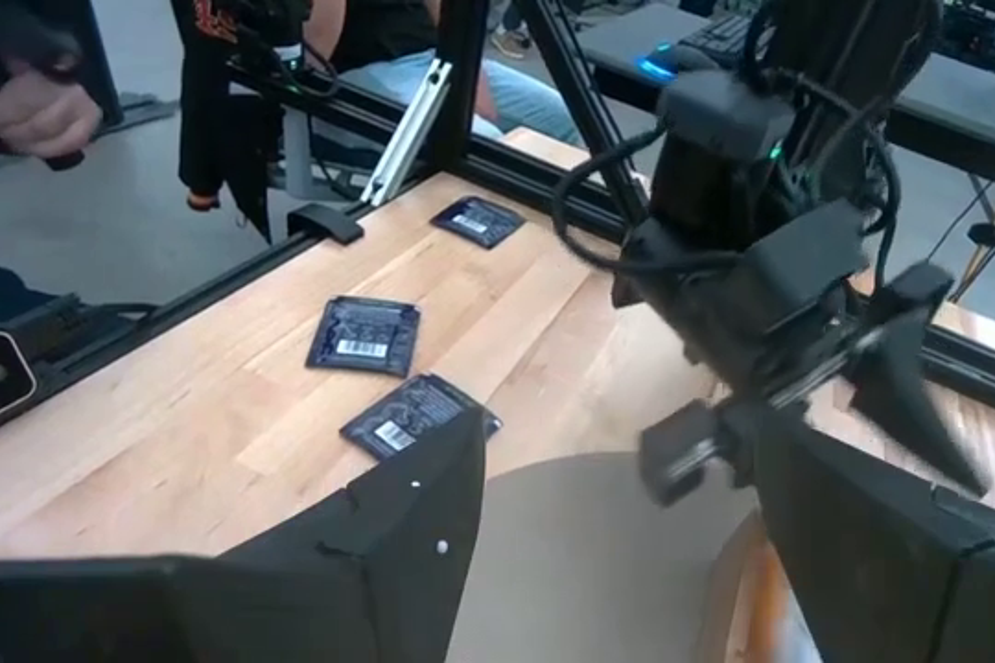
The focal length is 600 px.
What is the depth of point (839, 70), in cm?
28.4
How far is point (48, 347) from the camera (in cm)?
31.8
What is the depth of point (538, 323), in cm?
47.4
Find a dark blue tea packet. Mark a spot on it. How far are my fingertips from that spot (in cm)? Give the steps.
Where the fingertips would meet: pixel (627, 438), depth: about 10.9 cm
Dark blue tea packet: pixel (367, 330), depth: about 41.4 cm
Ahead = object depth - fingertip depth = 41.4 - 10.9 = 30.5 cm
Right of the fingertips: about -15.1 cm
Down from the fingertips: about -2.2 cm
Distance = sqrt(ahead^2 + right^2 + down^2) = sqrt(30.5^2 + (-15.1)^2 + (-2.2)^2) = 34.1 cm
